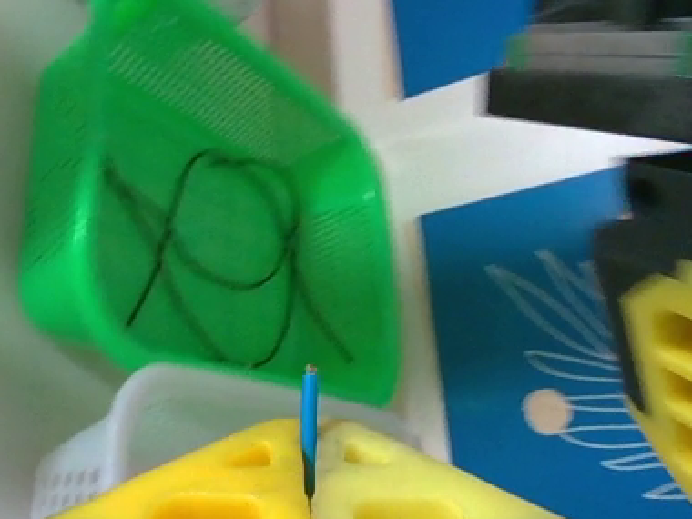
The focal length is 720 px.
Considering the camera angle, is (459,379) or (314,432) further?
(459,379)

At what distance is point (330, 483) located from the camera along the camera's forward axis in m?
0.076

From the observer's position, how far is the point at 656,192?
0.104 metres

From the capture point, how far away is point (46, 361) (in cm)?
43.0

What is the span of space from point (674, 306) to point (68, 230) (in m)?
0.321

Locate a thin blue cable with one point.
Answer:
[310,416]

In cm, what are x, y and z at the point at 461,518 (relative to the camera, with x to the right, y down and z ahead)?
(1.1, 2.5, 7.2)

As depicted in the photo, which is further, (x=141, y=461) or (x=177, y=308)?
(x=177, y=308)

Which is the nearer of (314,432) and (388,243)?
(314,432)

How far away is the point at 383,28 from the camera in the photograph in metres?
0.746

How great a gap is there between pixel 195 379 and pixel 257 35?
0.487 meters

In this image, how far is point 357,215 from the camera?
68.9 centimetres

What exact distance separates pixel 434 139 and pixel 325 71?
0.526 feet

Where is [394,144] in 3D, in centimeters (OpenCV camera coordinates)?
(4.8, -11.5, 71.4)

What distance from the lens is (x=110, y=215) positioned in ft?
1.619

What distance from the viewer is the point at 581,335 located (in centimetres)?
59.8

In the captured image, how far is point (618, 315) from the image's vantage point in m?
0.123
